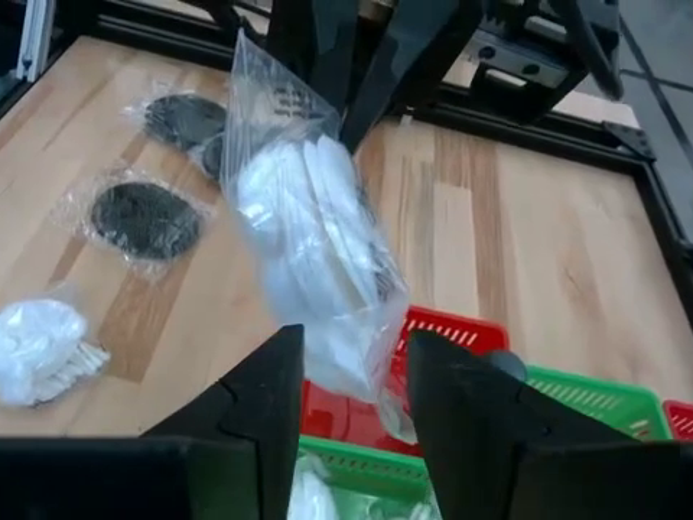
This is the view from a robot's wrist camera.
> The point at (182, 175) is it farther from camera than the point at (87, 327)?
Yes.
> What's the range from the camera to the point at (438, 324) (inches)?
14.2
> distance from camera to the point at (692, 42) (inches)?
135.2
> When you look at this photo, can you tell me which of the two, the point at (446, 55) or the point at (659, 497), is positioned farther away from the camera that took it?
point at (446, 55)
